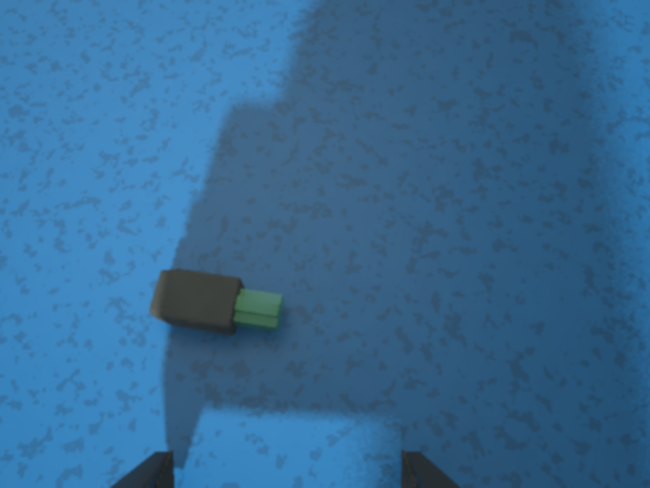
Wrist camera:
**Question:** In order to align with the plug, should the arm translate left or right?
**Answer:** Relative to my fingers, the plug is on my left.

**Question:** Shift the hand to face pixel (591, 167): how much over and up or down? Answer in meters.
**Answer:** To aim the arm at pixel (591, 167), jog it 0.119 m right and 0.091 m up.

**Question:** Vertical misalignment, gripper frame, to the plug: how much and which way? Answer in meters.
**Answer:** The up/down offset of the plug from the tool axis, in the tool frame, is 0.046 m up.

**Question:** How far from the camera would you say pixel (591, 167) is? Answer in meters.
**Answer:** Pixel (591, 167) lies at roughly 0.193 m from the camera.

